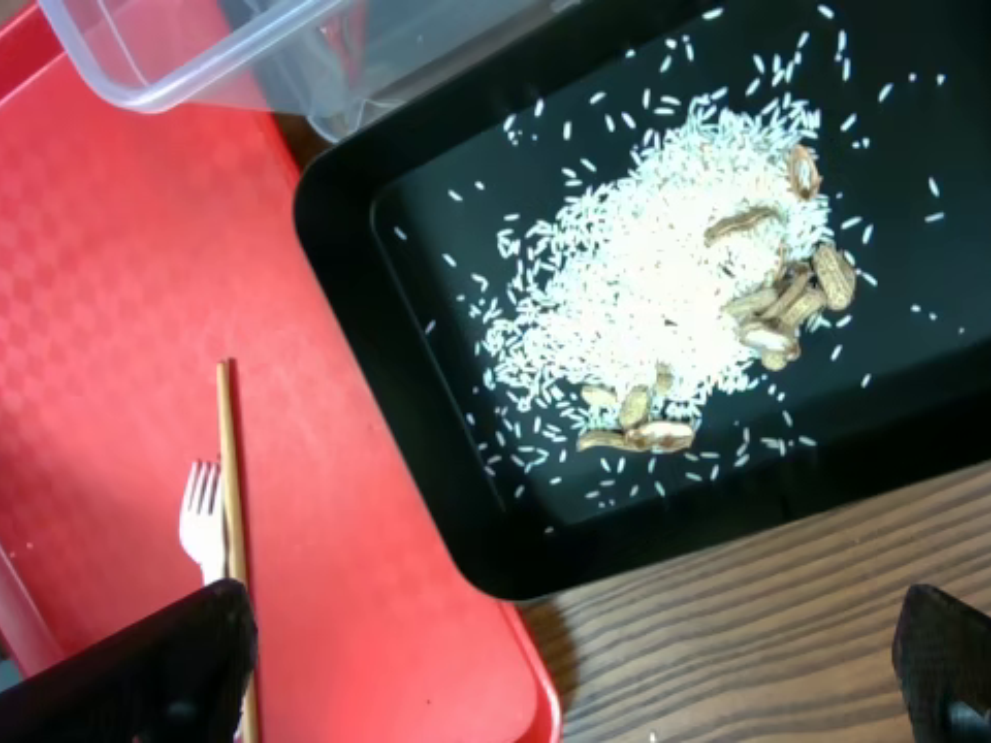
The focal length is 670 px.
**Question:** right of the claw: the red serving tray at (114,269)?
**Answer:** no

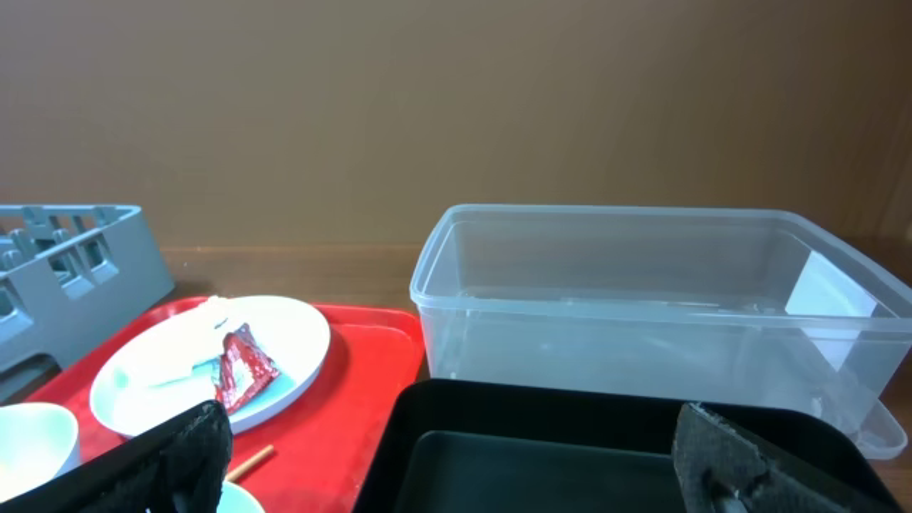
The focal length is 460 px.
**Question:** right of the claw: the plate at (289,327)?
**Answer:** no

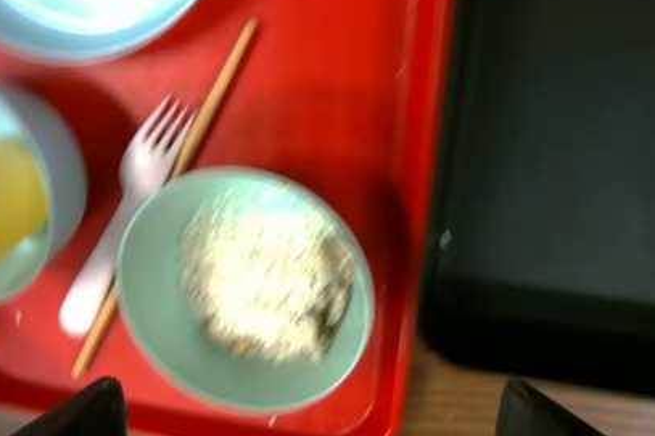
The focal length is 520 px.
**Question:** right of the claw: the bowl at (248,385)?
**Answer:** no

